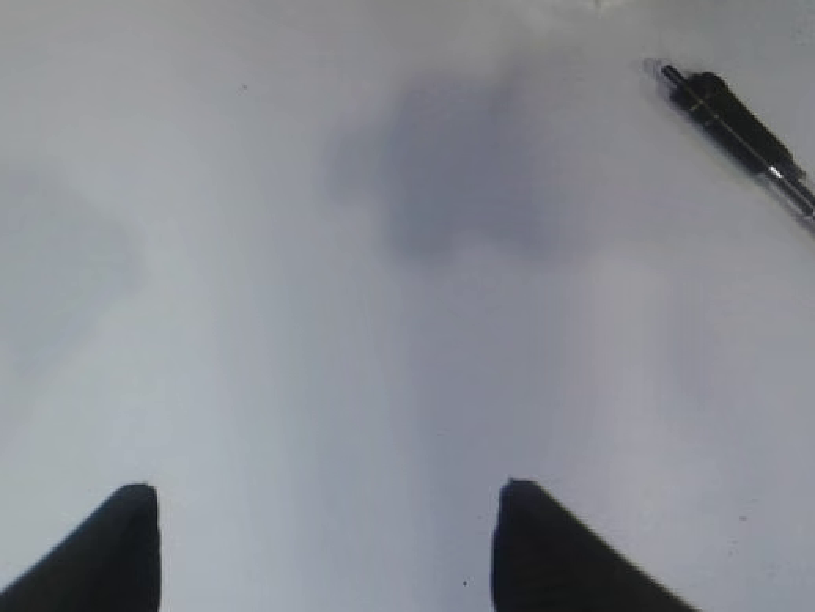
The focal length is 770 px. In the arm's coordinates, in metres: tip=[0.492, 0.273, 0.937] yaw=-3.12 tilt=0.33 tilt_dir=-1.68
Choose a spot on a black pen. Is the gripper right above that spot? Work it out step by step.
Black pen: pixel (705, 96)
Going straight down, the gripper lands at: (300, 403)
Error right in the image ≈ 0.143 m
Error up in the image ≈ 0.111 m
Image right, in the arm's axes = (cos(yaw), sin(yaw)) = (cos(-3.12), sin(-3.12)) = (-1.000, -0.022)
Image up, in the arm's axes = (-sin(yaw), cos(yaw)) = (0.022, -1.000)
Move = error right × image right + error up × image up = 0.143 × (-1.000, -0.022) + 0.111 × (0.022, -1.000) = (-0.141, -0.114) m
New position = tip + move = (0.492, 0.273) + (-0.141, -0.114) = (0.351, 0.159) m
Length of the move = √((-0.141)² + (-0.114)²) = 0.181 m
Lined up (within 0.02 m)? 0.181 ≥ 0.02, so no
